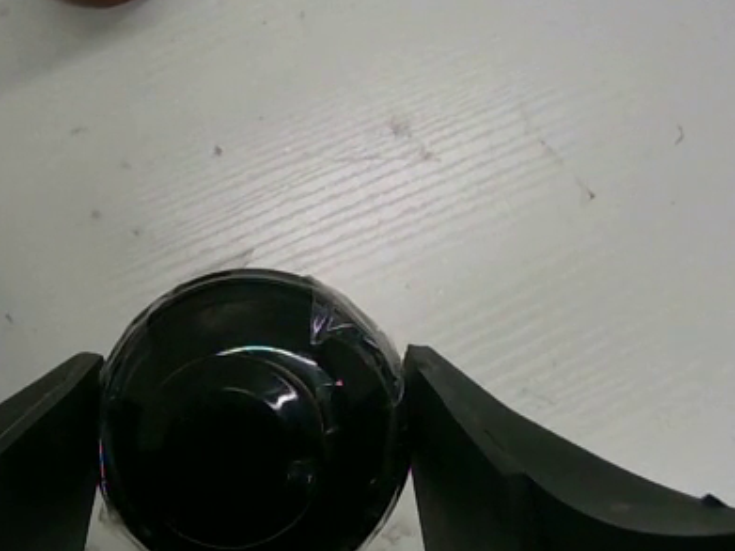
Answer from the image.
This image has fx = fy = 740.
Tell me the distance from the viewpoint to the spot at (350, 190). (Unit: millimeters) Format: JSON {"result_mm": 248}
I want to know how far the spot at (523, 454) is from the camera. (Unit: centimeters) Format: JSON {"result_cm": 9.2}
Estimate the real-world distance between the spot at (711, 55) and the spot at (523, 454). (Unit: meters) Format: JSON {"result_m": 0.227}
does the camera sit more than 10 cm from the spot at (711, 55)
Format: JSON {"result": true}
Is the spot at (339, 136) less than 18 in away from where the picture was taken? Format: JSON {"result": true}
